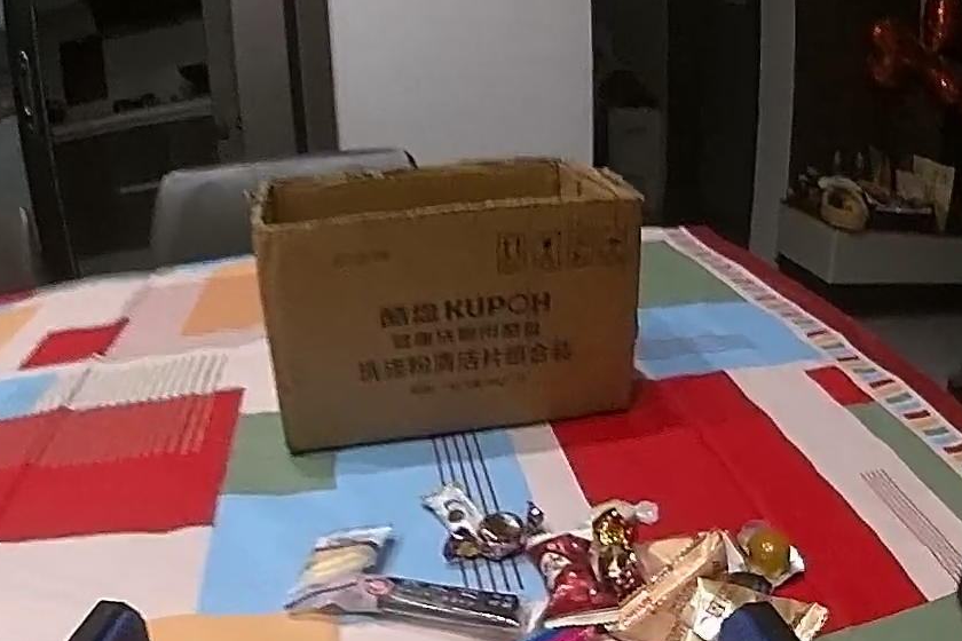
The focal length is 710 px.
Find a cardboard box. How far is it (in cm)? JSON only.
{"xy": [463, 294], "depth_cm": 40.4}
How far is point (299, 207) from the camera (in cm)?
49.9
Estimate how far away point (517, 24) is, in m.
1.387
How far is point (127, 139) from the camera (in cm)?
315.9
